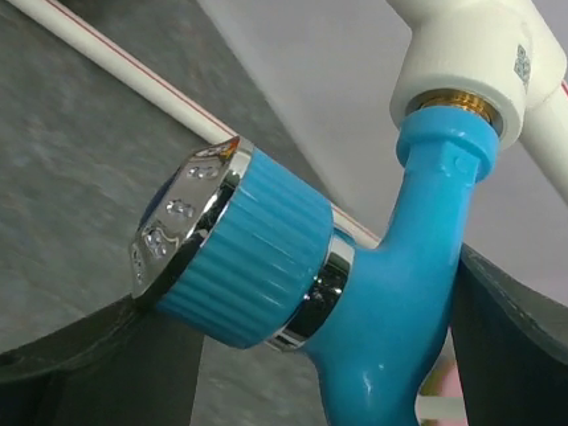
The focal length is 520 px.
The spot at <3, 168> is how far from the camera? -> roughly 418 mm
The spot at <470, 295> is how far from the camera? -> roughly 122 mm
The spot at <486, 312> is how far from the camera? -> roughly 109 mm
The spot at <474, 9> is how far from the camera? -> roughly 142 mm
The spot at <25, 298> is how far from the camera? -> roughly 408 mm
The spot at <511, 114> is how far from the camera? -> roughly 133 mm
